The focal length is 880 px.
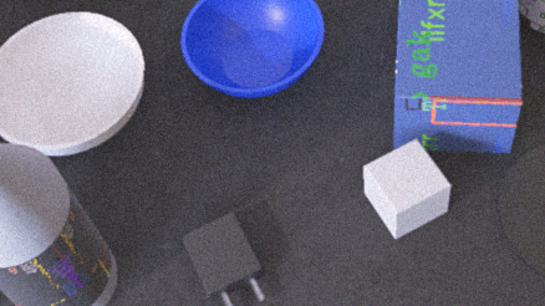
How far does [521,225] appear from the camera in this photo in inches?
21.28

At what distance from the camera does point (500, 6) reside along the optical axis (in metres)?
0.552

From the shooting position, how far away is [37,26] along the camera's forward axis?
2.036 feet

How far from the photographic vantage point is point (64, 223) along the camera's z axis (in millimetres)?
465

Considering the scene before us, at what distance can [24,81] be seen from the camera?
0.626 metres

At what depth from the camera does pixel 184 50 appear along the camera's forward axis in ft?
1.963
